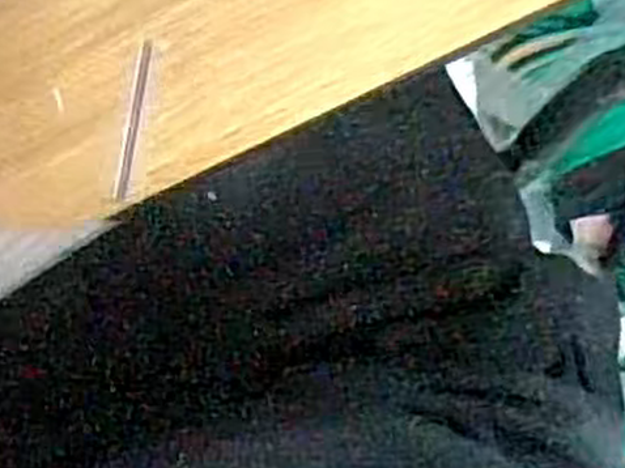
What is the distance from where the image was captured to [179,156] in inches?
10.30

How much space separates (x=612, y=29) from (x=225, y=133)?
0.672 meters

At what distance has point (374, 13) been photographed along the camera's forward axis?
0.274 meters

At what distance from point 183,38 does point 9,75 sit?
0.047 meters

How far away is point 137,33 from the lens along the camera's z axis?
259mm

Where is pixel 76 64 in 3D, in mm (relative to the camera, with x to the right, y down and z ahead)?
(-62, -44, 255)

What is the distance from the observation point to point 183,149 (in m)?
0.262

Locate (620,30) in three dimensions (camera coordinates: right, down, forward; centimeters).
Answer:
(24.4, -16.6, 86.2)

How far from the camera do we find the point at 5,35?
248 millimetres

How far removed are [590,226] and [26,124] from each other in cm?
75.0

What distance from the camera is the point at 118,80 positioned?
0.259m

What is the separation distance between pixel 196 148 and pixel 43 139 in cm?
4.0

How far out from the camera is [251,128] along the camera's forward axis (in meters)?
0.267

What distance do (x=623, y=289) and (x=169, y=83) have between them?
745 mm

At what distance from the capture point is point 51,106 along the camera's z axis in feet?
0.834

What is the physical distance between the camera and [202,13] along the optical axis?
0.262 m

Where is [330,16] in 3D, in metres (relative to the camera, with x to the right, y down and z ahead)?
(0.004, -0.058, 0.271)
